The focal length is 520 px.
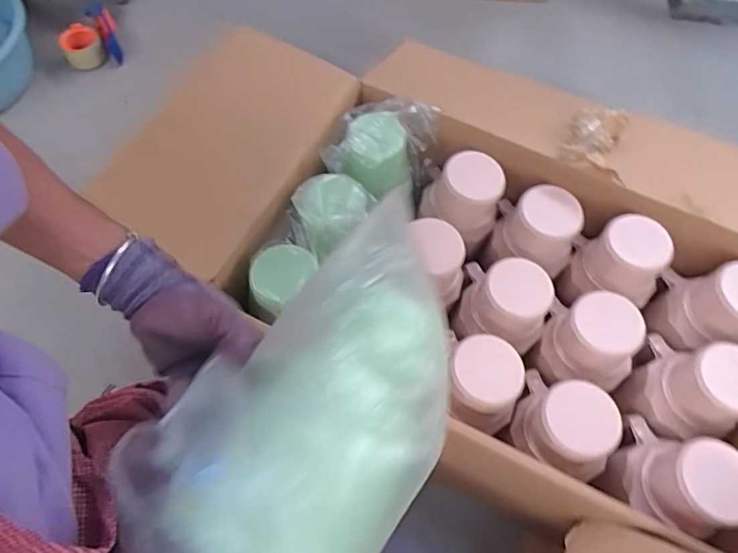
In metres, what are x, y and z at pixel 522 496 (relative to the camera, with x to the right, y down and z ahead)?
(0.192, 0.275, 0.649)

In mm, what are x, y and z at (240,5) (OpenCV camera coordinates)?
(-394, -834, 1591)

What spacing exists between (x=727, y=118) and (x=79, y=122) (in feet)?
5.084

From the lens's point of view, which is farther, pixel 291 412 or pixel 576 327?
pixel 576 327

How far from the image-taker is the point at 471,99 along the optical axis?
89.4 cm

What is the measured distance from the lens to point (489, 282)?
72.0 cm

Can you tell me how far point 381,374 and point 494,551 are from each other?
61.4cm

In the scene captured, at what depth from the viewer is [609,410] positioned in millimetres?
605

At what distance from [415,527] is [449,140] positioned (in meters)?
0.621

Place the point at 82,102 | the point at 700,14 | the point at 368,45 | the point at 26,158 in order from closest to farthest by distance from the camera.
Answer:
the point at 26,158, the point at 700,14, the point at 82,102, the point at 368,45

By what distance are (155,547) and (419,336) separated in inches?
7.77

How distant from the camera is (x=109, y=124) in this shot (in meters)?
1.206

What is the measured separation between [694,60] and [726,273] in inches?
32.08

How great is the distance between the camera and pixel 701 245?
0.752 metres

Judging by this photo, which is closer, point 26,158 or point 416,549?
point 26,158

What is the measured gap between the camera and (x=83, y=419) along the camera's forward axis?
0.457 meters

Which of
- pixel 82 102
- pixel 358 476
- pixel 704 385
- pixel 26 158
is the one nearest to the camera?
pixel 358 476

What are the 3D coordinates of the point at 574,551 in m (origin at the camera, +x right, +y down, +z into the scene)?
(0.232, 0.311, 0.585)

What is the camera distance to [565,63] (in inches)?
54.51

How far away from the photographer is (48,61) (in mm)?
1173

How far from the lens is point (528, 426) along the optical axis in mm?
670

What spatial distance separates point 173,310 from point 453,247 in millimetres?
431

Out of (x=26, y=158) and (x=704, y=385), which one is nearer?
(x=26, y=158)
